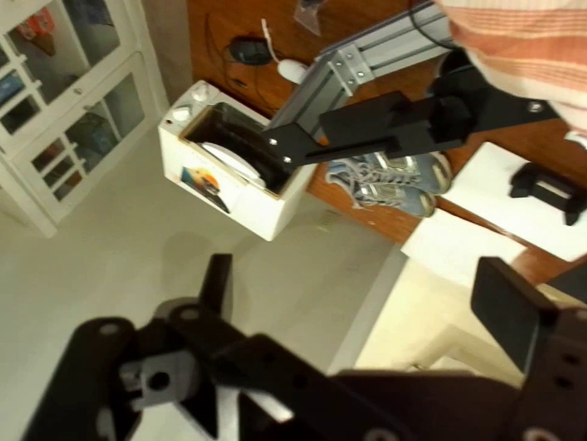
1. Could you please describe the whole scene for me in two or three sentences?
The photo shows an indoor room seen from a tilted angle, with black gripper parts in the foreground and a pale floor or wall behind them. A white cabinet with glass panes is at the upper left, and a white box-like appliance with knobs sits near the top centre. On the right, a brown wooden surface holds a pair of blue-grey shoes, some white sheets and a metal and black mechanical arm, with striped fabric in the upper corner.
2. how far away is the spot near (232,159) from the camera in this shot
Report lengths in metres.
1.00 metres.
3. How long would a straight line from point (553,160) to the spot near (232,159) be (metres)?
0.62 metres.
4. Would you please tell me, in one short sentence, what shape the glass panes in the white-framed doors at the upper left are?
The glass panes are rectangular.
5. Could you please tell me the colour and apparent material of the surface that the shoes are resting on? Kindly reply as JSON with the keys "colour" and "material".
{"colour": "reddish brown", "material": "wood"}
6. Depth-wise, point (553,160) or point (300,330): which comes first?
Point (553,160).
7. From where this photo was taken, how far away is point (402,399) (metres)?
0.09 metres.
